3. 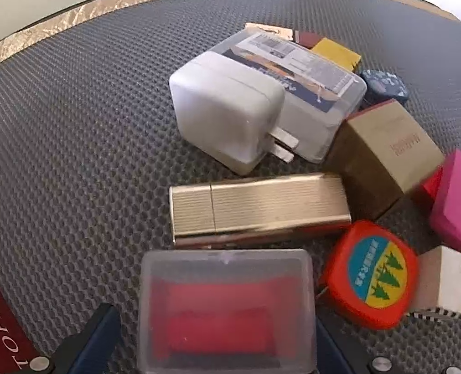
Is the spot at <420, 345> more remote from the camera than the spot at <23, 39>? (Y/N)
N
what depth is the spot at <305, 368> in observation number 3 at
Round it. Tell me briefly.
About 9 cm from the camera.
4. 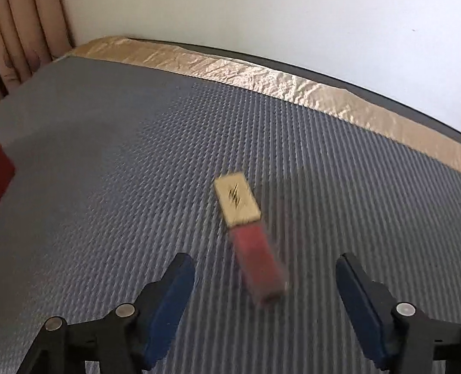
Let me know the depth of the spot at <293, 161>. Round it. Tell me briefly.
Roughly 20 cm from the viewpoint.
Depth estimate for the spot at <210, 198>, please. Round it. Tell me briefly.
Estimated at 19 cm.
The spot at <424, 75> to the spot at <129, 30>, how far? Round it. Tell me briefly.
Around 55 cm, point to point.
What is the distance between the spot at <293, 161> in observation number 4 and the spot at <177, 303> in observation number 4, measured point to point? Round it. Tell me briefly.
15 cm
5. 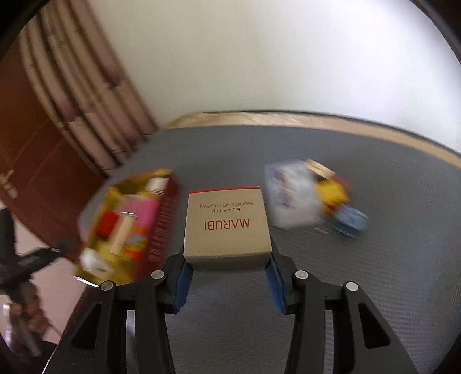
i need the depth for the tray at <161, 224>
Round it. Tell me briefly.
The tray at <161, 224> sits about 28 cm away.
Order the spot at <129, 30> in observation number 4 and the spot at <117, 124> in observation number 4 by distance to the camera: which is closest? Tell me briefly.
the spot at <117, 124> in observation number 4
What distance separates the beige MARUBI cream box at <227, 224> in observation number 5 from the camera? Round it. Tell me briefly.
That's 9 cm.
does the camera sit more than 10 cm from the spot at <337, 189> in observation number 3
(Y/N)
Y
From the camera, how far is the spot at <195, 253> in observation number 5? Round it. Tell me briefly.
The camera is 9 cm from the spot at <195, 253> in observation number 5.
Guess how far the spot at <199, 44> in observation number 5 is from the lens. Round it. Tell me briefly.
Approximately 40 cm.
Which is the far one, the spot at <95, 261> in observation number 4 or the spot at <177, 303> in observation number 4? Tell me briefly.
The spot at <95, 261> in observation number 4, it's more distant.
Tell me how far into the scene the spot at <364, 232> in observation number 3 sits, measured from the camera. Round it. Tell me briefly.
The depth is 13 cm.
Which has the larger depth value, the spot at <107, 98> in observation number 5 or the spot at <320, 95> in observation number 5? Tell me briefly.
The spot at <107, 98> in observation number 5, I'd say.
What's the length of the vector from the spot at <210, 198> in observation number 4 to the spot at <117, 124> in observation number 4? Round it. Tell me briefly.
Around 16 cm.
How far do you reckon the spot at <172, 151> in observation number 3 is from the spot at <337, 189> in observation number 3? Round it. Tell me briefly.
approx 9 cm
